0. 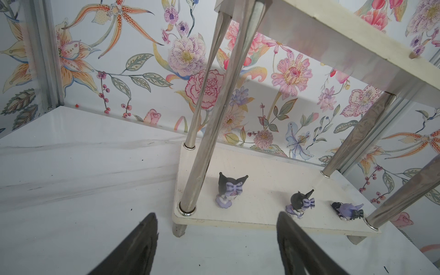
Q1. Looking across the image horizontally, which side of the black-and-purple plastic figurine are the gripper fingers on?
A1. left

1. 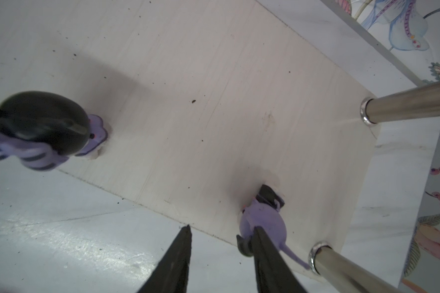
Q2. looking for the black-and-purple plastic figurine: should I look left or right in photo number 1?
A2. left

